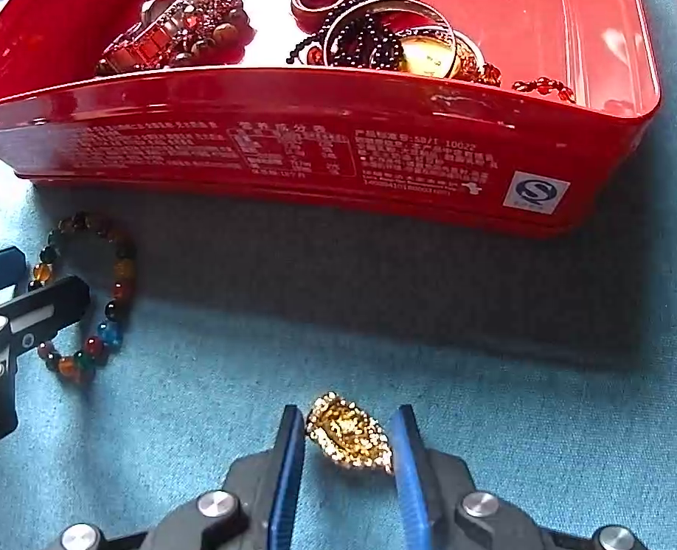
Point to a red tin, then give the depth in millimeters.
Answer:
(303, 159), 126 millimeters

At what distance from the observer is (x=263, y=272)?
0.150m

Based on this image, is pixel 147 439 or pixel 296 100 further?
pixel 147 439

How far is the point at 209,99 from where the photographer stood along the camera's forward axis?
0.342 ft

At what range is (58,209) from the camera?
0.178 meters

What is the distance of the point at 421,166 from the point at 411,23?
0.325 ft

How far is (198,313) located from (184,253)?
0.024m

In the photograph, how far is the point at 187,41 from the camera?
17.8cm

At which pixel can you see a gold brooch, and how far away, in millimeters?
(351, 432), 126 millimeters

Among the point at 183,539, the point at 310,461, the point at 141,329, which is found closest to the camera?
the point at 183,539

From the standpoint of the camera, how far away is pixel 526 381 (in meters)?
0.125

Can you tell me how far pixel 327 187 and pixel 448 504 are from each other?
9.7cm

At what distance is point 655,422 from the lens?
0.370 ft

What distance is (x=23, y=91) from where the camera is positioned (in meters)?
0.171

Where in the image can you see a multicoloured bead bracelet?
(122, 270)

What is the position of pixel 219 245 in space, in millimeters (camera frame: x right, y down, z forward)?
(-42, -11, 156)

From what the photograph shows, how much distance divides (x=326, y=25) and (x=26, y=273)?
171mm

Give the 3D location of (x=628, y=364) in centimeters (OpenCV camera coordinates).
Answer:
(9.2, 2.7, 12.0)

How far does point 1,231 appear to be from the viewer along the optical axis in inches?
7.23

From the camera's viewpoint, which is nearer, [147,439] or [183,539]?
[183,539]
